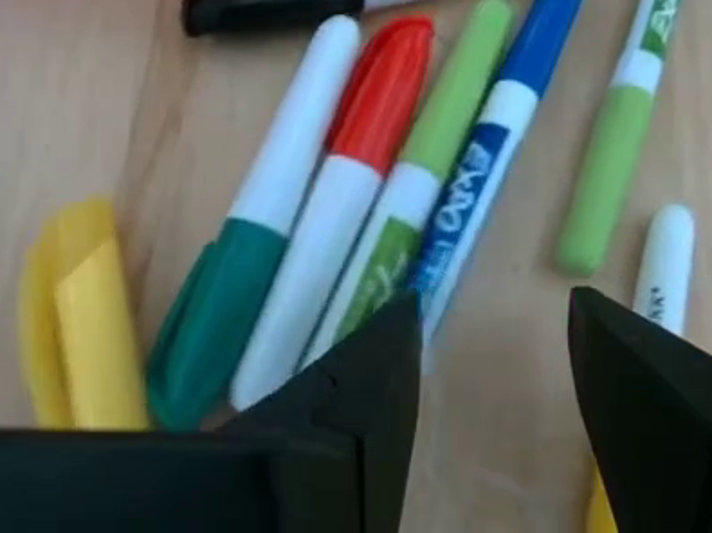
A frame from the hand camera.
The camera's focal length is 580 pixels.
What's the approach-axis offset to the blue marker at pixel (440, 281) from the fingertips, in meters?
0.014
